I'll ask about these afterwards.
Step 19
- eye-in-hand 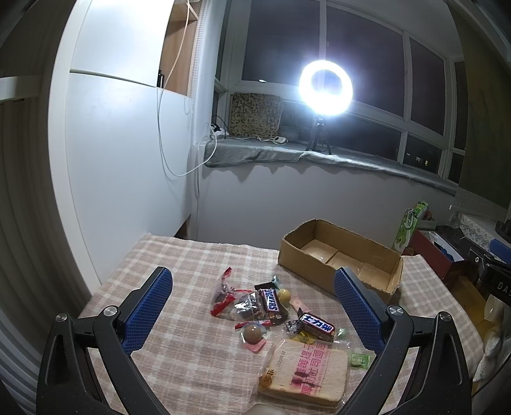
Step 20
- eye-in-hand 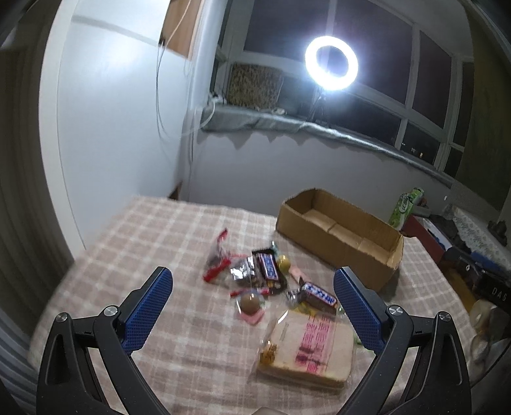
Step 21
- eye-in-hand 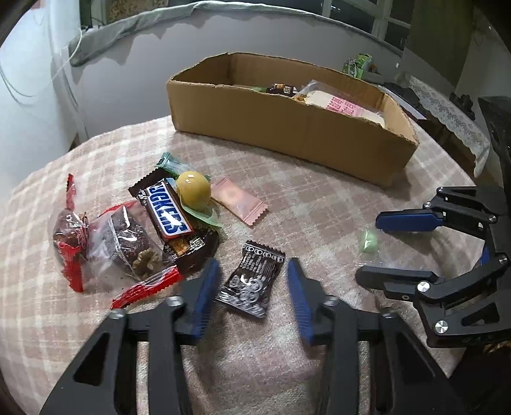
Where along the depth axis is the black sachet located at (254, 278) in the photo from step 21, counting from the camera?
about 114 millimeters
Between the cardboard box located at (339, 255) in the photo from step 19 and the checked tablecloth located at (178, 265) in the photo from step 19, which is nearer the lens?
the checked tablecloth
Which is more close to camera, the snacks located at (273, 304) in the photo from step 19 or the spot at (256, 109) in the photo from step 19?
the snacks located at (273, 304) in the photo from step 19
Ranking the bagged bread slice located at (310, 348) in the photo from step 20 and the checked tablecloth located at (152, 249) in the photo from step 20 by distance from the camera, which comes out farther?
the checked tablecloth
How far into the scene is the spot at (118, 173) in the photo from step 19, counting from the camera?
about 349 millimeters
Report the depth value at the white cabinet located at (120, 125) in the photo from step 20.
about 323 millimeters
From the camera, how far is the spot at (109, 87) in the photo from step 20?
about 246 millimeters
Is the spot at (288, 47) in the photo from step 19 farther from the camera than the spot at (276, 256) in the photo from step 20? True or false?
true
